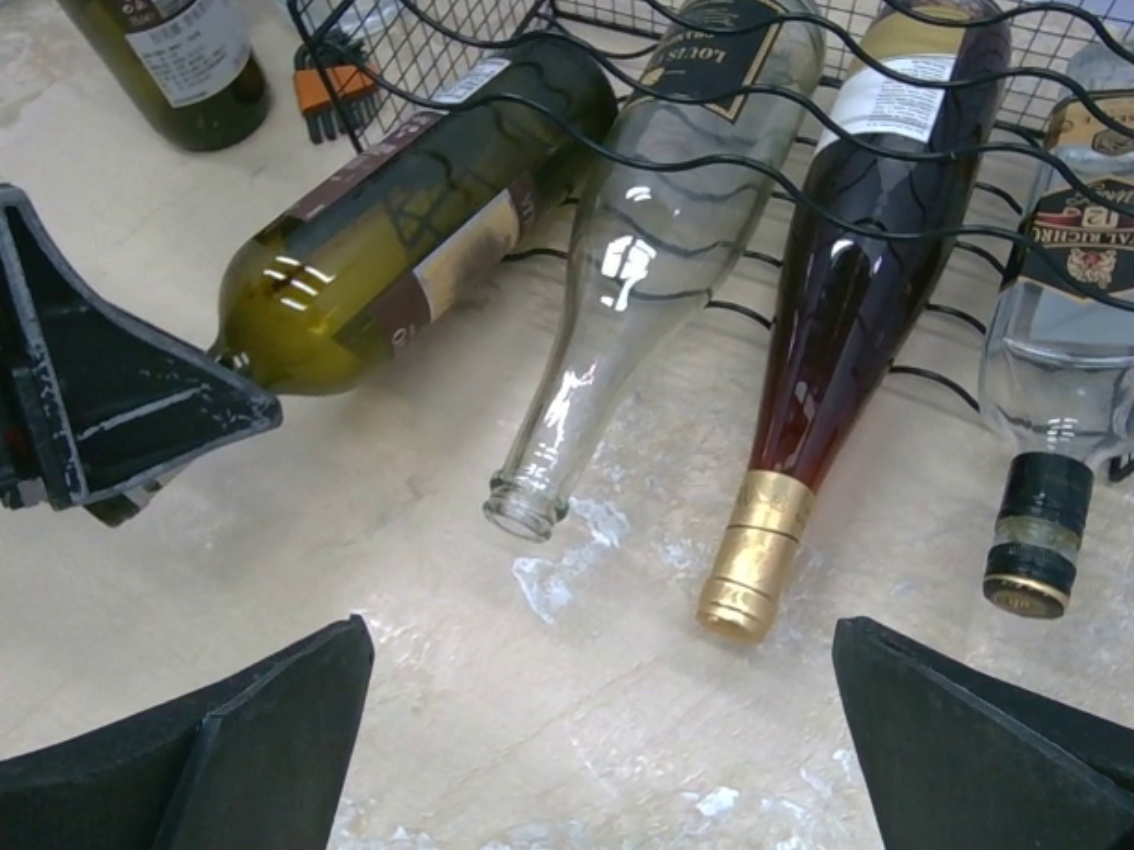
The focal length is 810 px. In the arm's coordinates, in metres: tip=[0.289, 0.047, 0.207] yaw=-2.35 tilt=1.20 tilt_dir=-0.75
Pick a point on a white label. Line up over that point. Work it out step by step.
White label: pixel (880, 106)
Where the gripper would land: (634, 748)
Offset right in the picture: about 0.117 m
Offset up in the picture: about 0.256 m
Picture right, in the arm's axes = (cos(yaw), sin(yaw)) = (cos(-2.35), sin(-2.35)) = (-0.703, -0.711)
Picture up, in the arm's axes = (-sin(yaw), cos(yaw)) = (0.711, -0.703)
Move = offset right * picture right + offset up * picture up = 0.117 * (-0.703, -0.711) + 0.256 * (0.711, -0.703) = (0.100, -0.263) m
Target = tip + move = (0.289, 0.047) + (0.100, -0.263) = (0.389, -0.216) m
Distance to move = sqrt(0.100^2 + (-0.263)^2) = 0.281 m
Lined up before the move (within 0.02 m)? 0.281 >= 0.02, so no
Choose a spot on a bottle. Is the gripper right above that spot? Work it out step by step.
Bottle: pixel (661, 223)
Where the gripper would land: (634, 748)
Offset right in the picture: about 0.018 m
Offset up in the picture: about 0.204 m
Picture right, in the arm's axes = (cos(yaw), sin(yaw)) = (cos(-2.35), sin(-2.35)) = (-0.703, -0.711)
Picture up, in the arm's axes = (-sin(yaw), cos(yaw)) = (0.711, -0.703)
Move = offset right * picture right + offset up * picture up = 0.018 * (-0.703, -0.711) + 0.204 * (0.711, -0.703) = (0.132, -0.156) m
Target = tip + move = (0.289, 0.047) + (0.132, -0.156) = (0.421, -0.109) m
Distance to move = sqrt(0.132^2 + (-0.156)^2) = 0.204 m
Lined up (within 0.02 m)? 0.204 >= 0.02, so no
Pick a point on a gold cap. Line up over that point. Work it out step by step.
Gold cap: pixel (739, 602)
Where the gripper would land: (634, 748)
Offset right in the picture: about 0.042 m
Offset up in the picture: about 0.047 m
Picture right, in the arm's axes = (cos(yaw), sin(yaw)) = (cos(-2.35), sin(-2.35)) = (-0.703, -0.711)
Picture up, in the arm's axes = (-sin(yaw), cos(yaw)) = (0.711, -0.703)
Move = offset right * picture right + offset up * picture up = 0.042 * (-0.703, -0.711) + 0.047 * (0.711, -0.703) = (0.004, -0.063) m
Target = tip + move = (0.289, 0.047) + (0.004, -0.063) = (0.293, -0.016) m
Distance to move = sqrt(0.004^2 + (-0.063)^2) = 0.063 m
Lined up before the move (within 0.02 m)? 0.063 >= 0.02, so no
